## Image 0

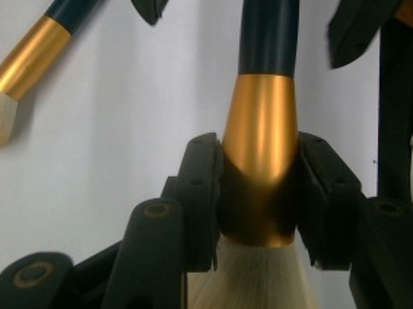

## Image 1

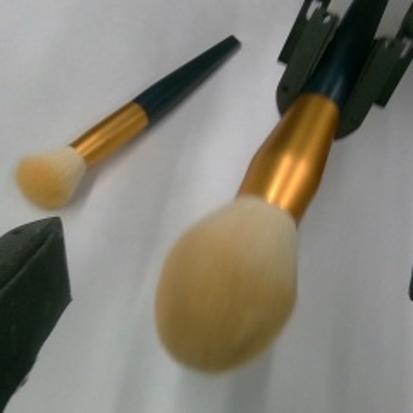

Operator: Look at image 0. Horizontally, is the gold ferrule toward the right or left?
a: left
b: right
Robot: a
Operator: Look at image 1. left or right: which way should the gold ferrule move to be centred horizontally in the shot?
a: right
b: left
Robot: b
